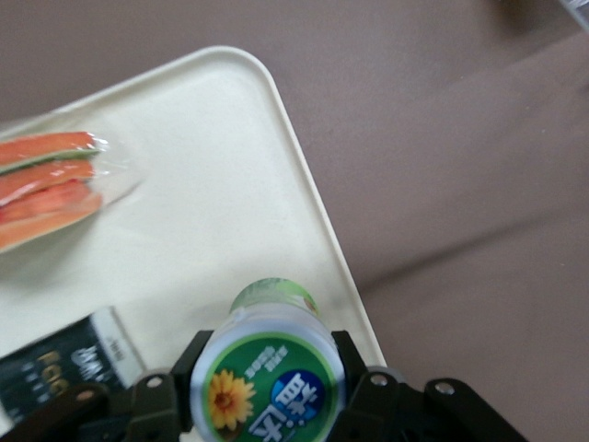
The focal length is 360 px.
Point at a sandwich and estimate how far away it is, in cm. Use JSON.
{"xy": [46, 184], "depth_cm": 19.2}
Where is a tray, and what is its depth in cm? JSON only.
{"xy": [212, 184], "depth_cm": 23.0}
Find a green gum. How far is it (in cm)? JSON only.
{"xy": [269, 369], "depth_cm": 11.8}
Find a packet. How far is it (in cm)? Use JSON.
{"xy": [63, 364], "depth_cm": 20.8}
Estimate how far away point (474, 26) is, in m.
0.225
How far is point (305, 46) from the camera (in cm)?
22.7
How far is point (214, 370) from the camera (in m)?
0.117
